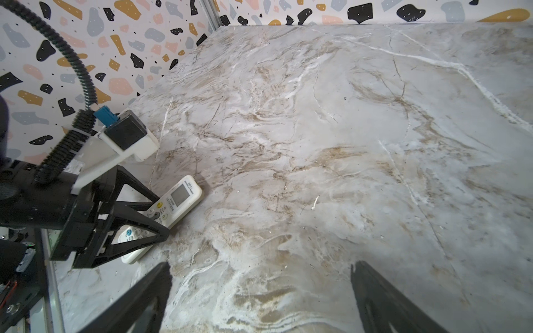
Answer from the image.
What lateral offset do the fingertips have to make up to be aligned with the slim cream plastic remote control, in mm? Reply in plain English.
Maybe 111 mm to the left.
Let me know the depth of the slim cream plastic remote control. I need it in mm. Reply in plain English.
It's 273 mm away.
